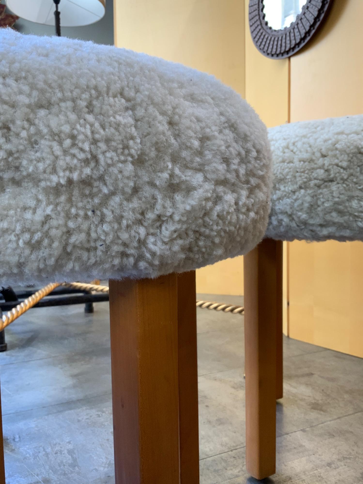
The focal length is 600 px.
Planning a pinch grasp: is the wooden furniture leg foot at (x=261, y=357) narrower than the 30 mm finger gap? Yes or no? No.
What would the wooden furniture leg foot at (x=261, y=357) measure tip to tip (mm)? About 340 mm.
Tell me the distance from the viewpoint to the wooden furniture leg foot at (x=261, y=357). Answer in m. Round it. About 0.86 m.
